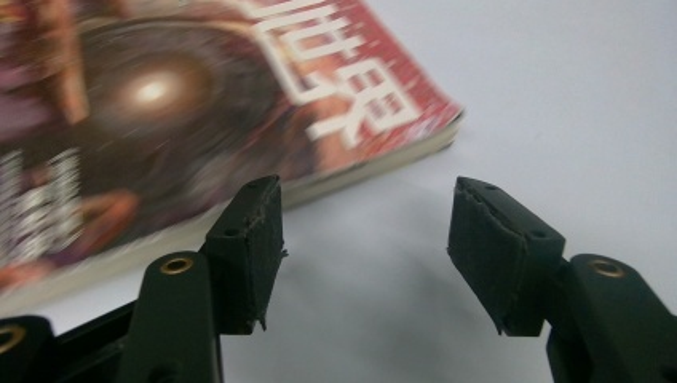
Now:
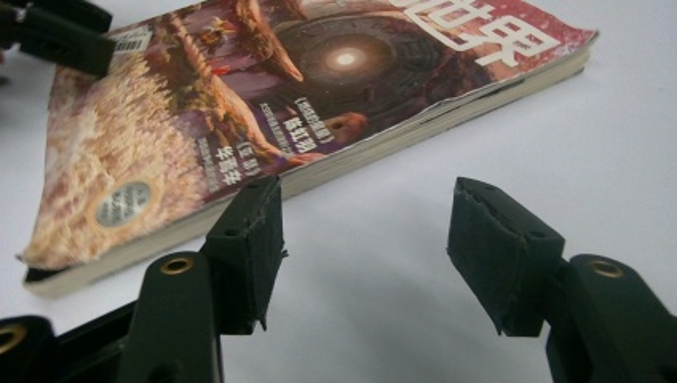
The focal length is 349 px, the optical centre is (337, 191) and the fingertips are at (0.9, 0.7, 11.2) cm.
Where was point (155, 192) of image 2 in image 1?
out of view
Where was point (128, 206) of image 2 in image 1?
out of view
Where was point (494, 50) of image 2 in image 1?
[340, 110]
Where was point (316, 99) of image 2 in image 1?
[87, 157]
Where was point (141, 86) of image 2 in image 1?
out of view
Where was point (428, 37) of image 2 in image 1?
[267, 71]
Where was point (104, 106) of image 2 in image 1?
out of view
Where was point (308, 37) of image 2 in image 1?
[116, 50]
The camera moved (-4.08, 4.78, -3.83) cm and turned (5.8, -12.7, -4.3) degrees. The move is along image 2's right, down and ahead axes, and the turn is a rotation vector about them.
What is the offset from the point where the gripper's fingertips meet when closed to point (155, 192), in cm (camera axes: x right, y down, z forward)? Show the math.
Same point in image 1: out of view, so can't triangulate
Depth by eye ≈ 14.6 cm
Right of the camera = (x − centre x) × depth / focal length = (155 − 337) × 14.6 / 349 = -7.6 cm
Down from the camera = (y − centre y) × depth / focal length = (192 − 191) × 14.6 / 349 = 0.0 cm
From the fingertips = (right, down, depth) − fingertips = (-7.6, 0.0, 14.6) − (0.9, 0.7, 11.2) = (-8.5, -0.7, 3.4) cm
Between the fingers? no
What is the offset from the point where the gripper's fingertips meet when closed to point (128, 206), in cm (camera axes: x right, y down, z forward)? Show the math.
Same point in image 1: out of view, so can't triangulate
Depth by eye ≈ 14.3 cm
Right of the camera = (x − centre x) × depth / focal length = (128 − 337) × 14.3 / 349 = -8.6 cm
Down from the camera = (y − centre y) × depth / focal length = (206 − 191) × 14.3 / 349 = 0.6 cm
From the fingertips = (right, down, depth) − fingertips = (-8.6, 0.6, 14.3) − (0.9, 0.7, 11.2) = (-9.5, -0.1, 3.1) cm
Between the fingers? no
